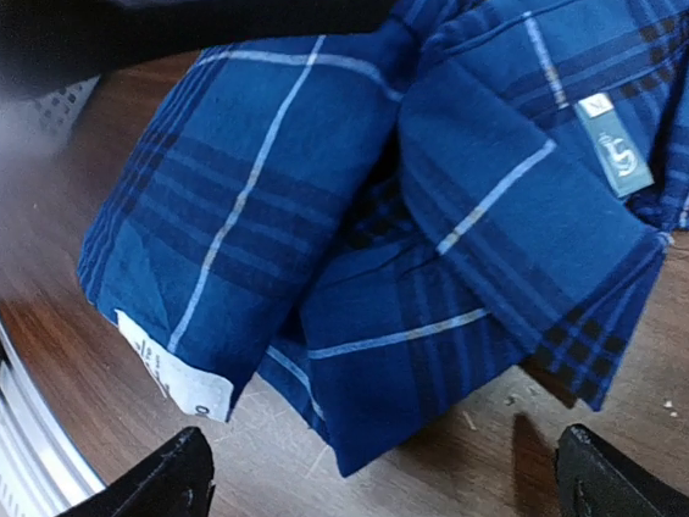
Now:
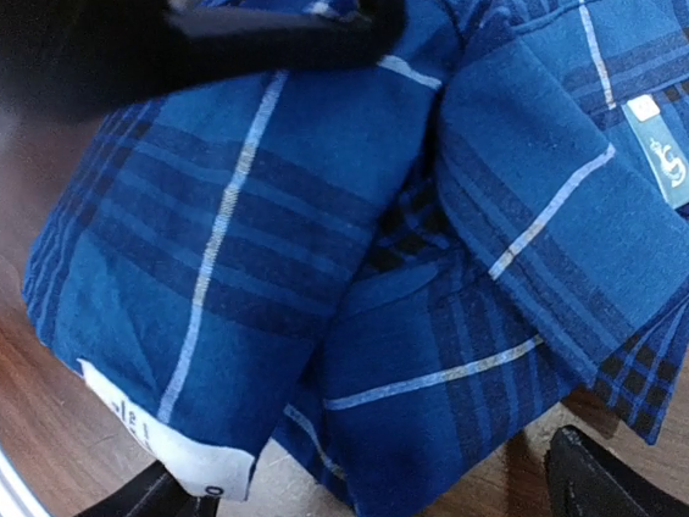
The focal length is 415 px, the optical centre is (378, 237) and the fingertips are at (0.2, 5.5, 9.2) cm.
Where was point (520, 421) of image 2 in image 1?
[474, 379]
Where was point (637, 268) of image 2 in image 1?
[573, 248]
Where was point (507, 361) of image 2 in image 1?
[459, 325]
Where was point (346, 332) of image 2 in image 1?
[326, 296]
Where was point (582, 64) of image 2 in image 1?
[530, 70]
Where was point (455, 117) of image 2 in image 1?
[408, 124]
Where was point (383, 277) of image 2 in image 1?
[356, 253]
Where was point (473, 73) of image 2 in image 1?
[419, 89]
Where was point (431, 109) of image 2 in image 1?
[395, 116]
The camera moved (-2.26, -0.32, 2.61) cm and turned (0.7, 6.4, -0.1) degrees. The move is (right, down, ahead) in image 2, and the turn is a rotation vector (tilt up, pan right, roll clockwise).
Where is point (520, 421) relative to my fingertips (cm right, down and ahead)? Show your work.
Same point in image 1: (474, 379)
Lens distortion: too large to triangulate
Depth ~ 10.0 cm
Right of the camera ~ 3.9 cm
Down from the camera ~ 5.0 cm
From the fingertips = (right, down, depth) - fingertips = (3.9, 5.0, 10.0) - (0.2, 5.5, 9.2) = (3.7, -0.5, 0.8) cm
Would closing now pinch that exact spot? maybe
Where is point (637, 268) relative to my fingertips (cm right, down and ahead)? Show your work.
Same point in image 1: (573, 248)
Lens distortion: too large to triangulate
Depth ~ 9.4 cm
Right of the camera ~ 6.8 cm
Down from the camera ~ 0.8 cm
From the fingertips = (right, down, depth) - fingertips = (6.8, 0.8, 9.4) - (0.2, 5.5, 9.2) = (6.6, -4.7, 0.2) cm
Would closing now pinch that exact spot? no
